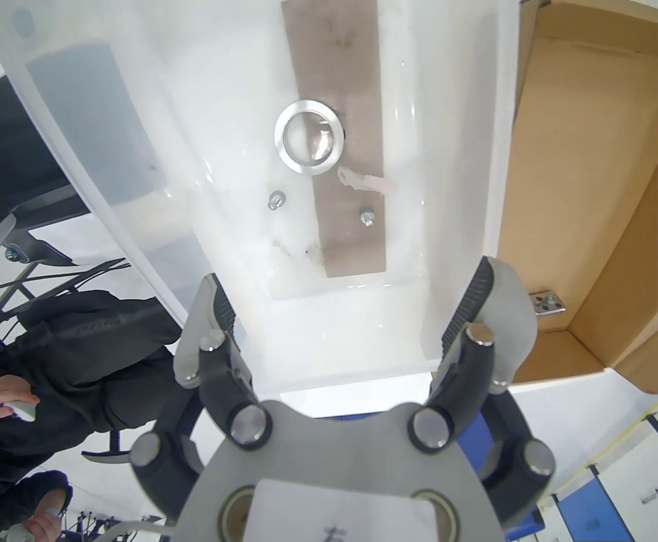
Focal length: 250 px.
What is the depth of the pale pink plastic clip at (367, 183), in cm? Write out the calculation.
Real span ≈ 4.9 cm
Edges: (337, 175), (393, 190)
Span in the image = sqrt((393 - 337)^2 + (190 - 175)^2) = 58 px
Depth = focal length * real span / span in the image = 250 * 4.9 / 58 = 21.1 cm
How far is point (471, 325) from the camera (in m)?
0.081
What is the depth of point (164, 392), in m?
0.694
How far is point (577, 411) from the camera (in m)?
2.002
